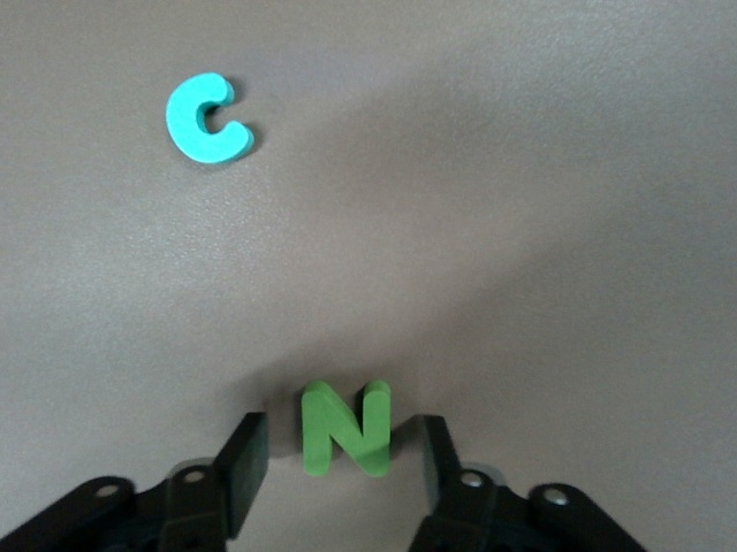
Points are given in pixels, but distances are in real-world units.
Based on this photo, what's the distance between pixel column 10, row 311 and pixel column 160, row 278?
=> 2.1 inches
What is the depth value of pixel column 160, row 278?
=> 5.7 inches
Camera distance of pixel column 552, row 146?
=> 5.4 inches
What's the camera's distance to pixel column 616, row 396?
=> 6.0 inches
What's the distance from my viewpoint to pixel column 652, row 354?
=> 5.9 inches
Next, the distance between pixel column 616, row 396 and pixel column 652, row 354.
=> 0.7 inches
